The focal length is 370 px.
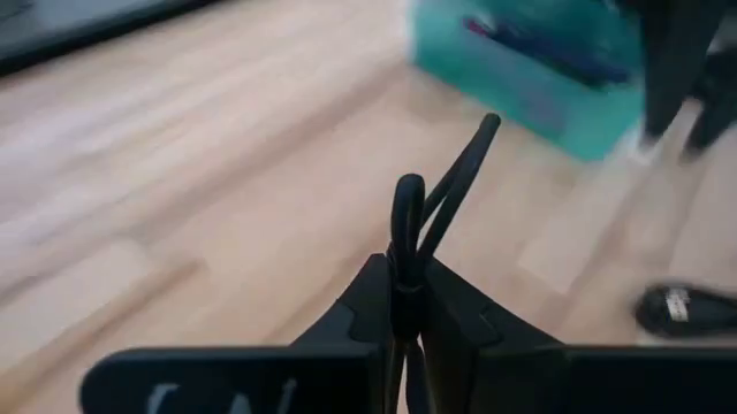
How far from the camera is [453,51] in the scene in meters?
0.38

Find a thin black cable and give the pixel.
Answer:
[443, 190]

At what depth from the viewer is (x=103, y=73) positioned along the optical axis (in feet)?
1.25

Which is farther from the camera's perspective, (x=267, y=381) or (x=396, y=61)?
(x=396, y=61)

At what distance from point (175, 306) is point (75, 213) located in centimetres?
11.8

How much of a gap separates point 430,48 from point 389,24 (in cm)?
11.2

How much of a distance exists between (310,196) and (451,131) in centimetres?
15.7

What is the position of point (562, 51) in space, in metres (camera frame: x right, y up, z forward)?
(0.212, 0.178, 0.412)

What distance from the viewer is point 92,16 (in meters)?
0.41

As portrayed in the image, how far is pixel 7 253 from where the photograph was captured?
254 mm

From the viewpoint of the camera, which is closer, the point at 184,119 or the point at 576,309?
the point at 576,309

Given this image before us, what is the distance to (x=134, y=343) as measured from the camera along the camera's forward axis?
225 mm

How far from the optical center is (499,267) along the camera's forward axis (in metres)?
0.28

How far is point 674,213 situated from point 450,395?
357 mm

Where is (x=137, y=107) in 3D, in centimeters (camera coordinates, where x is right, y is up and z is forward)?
(-22.2, 9.8, 35.1)

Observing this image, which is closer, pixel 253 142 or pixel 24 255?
pixel 24 255

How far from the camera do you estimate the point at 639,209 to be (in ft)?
1.06

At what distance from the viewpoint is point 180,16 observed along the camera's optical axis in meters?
0.46
